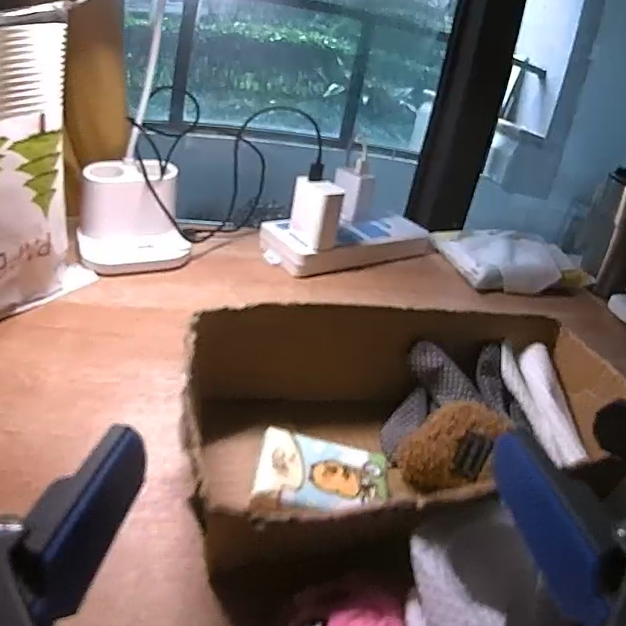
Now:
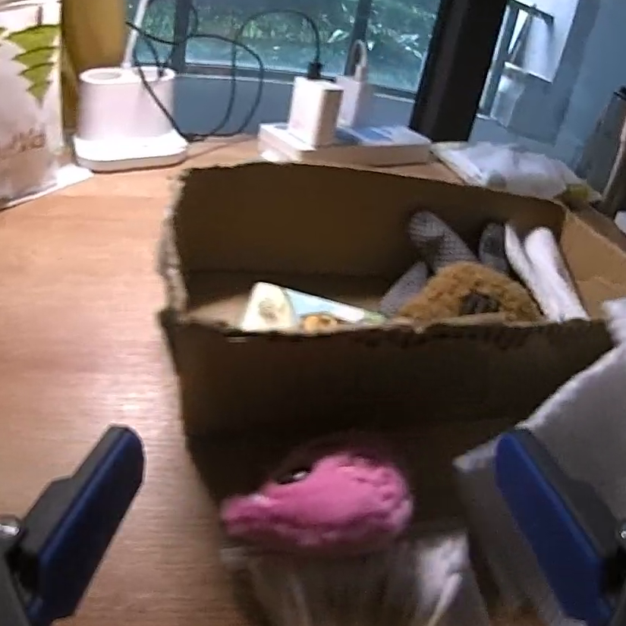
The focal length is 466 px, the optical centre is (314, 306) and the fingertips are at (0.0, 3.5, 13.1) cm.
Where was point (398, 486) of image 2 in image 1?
out of view
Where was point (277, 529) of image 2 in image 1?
out of view
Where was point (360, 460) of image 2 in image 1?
[367, 612]
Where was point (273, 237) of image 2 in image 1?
[281, 370]
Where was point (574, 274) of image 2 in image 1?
[566, 387]
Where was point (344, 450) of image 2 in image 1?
[353, 605]
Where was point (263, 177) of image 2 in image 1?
[271, 318]
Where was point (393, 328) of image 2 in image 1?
[397, 504]
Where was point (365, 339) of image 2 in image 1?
[371, 513]
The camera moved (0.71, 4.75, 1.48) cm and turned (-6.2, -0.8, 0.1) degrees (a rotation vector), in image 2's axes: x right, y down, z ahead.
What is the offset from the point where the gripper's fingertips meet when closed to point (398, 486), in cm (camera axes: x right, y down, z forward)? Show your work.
In image 1: out of view, so can't triangulate
Estimated depth ≈ 12.5 cm
Right of the camera ≈ 2.4 cm
Down from the camera ≈ 5.2 cm
From the fingertips = (right, down, depth) − fingertips = (2.4, 5.2, 12.5) − (0.0, 3.5, 13.1) = (2.4, 1.7, -0.6) cm
Between the fingers? maybe
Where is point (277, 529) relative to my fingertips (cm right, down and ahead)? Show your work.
In image 1: out of view, so can't triangulate
Estimated depth ≈ 11.7 cm
Right of the camera ≈ -1.0 cm
Down from the camera ≈ 6.1 cm
From the fingertips = (right, down, depth) − fingertips = (-1.0, 6.1, 11.7) − (0.0, 3.5, 13.1) = (-1.0, 2.6, -1.4) cm
Between the fingers? no
